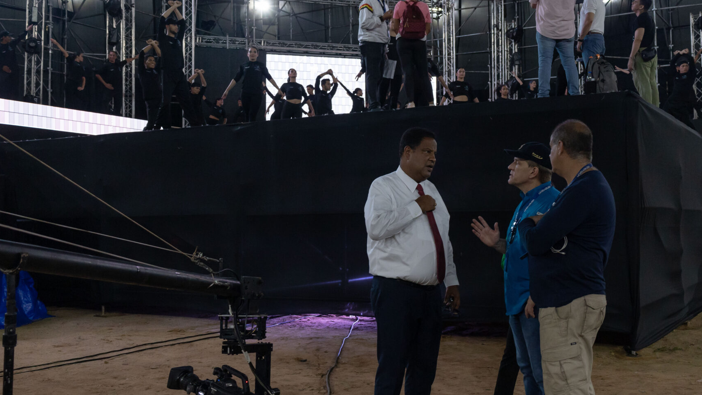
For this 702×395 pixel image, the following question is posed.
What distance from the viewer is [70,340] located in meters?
6.75

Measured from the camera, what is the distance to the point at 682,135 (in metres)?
6.66

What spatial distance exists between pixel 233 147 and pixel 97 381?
343 centimetres

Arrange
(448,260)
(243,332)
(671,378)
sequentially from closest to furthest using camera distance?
(243,332), (448,260), (671,378)

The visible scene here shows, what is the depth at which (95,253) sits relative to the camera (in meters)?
8.83

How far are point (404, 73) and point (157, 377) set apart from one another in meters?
4.22

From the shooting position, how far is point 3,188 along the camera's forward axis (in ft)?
29.6

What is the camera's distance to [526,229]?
2.78 metres

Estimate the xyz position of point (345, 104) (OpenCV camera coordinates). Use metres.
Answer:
(-0.11, -2.46, 17.29)

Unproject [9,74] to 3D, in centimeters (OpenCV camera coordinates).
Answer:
(-647, -231, 1283)

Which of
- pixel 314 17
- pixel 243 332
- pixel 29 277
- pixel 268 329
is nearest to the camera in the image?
pixel 243 332

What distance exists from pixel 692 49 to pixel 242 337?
49.5 ft

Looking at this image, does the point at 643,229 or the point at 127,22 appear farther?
the point at 127,22

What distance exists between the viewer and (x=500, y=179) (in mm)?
6280

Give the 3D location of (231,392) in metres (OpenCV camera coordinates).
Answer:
(-0.43, 0.70, 2.30)

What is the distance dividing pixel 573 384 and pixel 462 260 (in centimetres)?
401

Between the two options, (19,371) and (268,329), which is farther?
(268,329)

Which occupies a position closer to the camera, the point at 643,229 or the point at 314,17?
the point at 643,229

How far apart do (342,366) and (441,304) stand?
90.3 inches

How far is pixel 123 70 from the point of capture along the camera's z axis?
14.7m

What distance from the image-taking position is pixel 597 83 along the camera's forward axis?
7.32 metres

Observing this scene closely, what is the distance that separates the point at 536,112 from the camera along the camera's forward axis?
6085 millimetres

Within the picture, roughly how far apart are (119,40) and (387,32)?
1019 centimetres
